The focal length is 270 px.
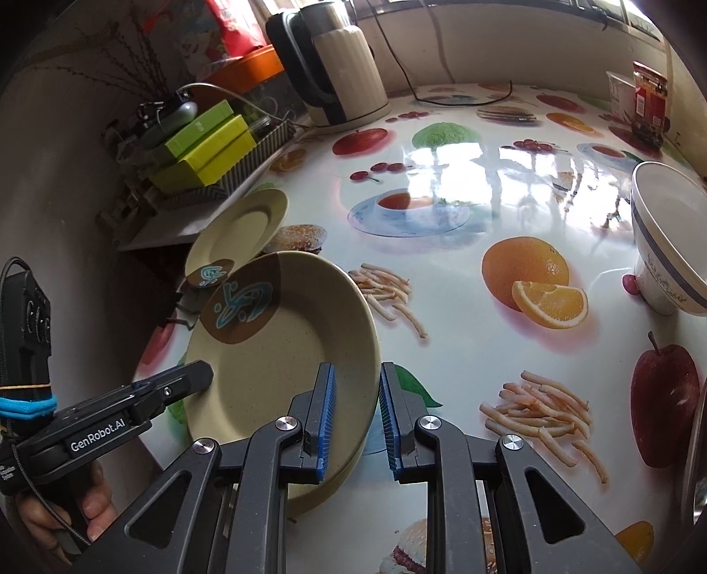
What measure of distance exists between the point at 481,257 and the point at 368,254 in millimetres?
86

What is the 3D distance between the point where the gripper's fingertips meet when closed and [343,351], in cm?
1.3

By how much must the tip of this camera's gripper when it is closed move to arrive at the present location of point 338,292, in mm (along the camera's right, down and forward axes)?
(-9, -40, 11)

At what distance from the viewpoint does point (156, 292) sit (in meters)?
0.868

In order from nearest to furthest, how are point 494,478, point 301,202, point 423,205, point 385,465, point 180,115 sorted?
point 494,478
point 385,465
point 423,205
point 301,202
point 180,115

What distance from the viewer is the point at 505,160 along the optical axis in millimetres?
221

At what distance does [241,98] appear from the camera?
419 millimetres

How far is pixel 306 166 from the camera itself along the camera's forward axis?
34.5 centimetres

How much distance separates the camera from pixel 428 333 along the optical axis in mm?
159

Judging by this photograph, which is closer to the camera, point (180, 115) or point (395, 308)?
point (395, 308)

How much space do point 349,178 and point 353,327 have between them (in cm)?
21.8

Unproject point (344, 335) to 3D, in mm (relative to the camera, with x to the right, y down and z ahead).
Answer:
(-4, 17, 132)

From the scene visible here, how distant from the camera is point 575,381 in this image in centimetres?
10.8

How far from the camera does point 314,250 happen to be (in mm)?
236

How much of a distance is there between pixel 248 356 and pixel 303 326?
4.4 centimetres

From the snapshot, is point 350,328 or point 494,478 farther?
point 350,328

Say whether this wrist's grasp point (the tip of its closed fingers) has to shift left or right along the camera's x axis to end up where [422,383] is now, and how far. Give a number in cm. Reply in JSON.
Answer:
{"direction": "right", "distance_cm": 3.8}

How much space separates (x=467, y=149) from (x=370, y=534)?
13.65 inches

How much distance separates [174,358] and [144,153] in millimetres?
652

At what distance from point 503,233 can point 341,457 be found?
182 millimetres

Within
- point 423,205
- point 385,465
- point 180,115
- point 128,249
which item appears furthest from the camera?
point 128,249

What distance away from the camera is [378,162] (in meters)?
0.287

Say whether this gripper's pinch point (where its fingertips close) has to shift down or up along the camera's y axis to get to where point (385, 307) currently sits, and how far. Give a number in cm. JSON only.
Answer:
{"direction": "up", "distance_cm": 3.2}

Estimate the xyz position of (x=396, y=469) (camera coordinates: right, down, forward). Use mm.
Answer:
(12, 47, 65)

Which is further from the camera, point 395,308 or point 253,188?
point 253,188

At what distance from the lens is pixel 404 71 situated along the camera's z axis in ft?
1.446

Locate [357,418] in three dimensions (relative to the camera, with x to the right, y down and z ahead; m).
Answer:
(0.002, 0.051, 0.109)
